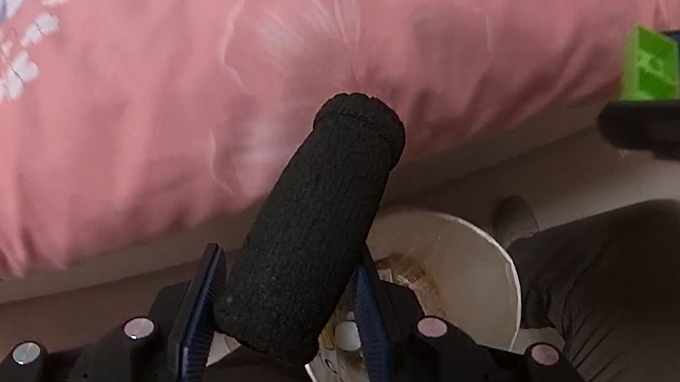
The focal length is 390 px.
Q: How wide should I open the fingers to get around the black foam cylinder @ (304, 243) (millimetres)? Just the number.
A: 30
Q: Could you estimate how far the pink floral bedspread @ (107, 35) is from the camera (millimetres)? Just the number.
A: 192
